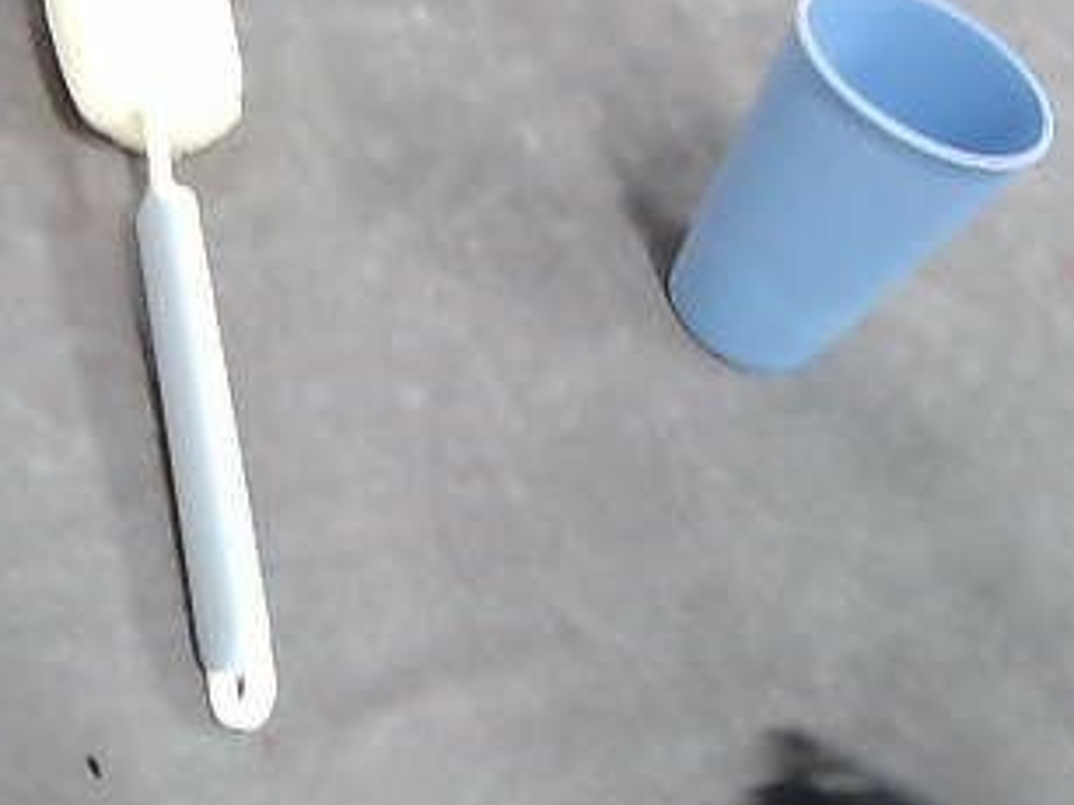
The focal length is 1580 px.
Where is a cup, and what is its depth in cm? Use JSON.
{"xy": [900, 148], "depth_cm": 43.8}
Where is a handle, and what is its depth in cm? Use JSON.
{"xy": [169, 222], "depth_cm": 45.5}
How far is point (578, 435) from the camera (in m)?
0.478
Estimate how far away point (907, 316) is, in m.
0.569
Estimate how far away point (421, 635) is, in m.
0.415
